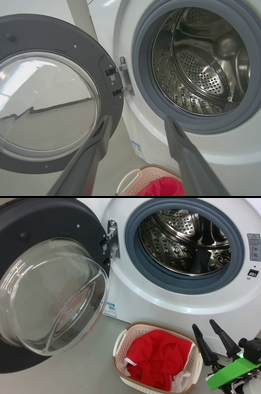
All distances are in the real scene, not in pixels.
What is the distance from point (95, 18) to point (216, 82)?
1.681ft

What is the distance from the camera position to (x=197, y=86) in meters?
0.579

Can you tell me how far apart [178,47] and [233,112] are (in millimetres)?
394

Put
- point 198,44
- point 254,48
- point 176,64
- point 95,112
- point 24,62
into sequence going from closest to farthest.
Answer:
point 254,48
point 24,62
point 95,112
point 198,44
point 176,64

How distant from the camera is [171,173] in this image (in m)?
0.411

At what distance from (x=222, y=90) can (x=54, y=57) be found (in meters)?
0.603

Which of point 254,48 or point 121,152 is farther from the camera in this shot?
point 121,152

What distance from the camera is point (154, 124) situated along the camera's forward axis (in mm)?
450

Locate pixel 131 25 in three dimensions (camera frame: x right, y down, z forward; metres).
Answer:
(0.003, -0.185, 0.338)

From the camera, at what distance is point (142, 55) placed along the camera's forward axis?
0.377m

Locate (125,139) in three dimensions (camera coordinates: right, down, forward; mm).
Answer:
(-27, 260, 809)

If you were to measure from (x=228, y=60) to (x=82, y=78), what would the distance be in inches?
19.44

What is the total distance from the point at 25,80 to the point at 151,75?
34.2cm

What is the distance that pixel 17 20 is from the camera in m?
0.289

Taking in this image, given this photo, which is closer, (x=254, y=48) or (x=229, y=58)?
(x=254, y=48)

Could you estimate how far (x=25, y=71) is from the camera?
0.310 metres

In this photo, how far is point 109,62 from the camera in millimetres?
395

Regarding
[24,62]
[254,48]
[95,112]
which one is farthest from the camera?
[95,112]

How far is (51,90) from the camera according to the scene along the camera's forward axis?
0.338 metres

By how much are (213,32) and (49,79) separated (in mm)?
531

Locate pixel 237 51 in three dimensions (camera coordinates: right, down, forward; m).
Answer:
(0.353, -0.153, 0.415)

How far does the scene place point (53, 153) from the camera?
1.259 feet

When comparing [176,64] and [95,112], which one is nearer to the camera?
[95,112]
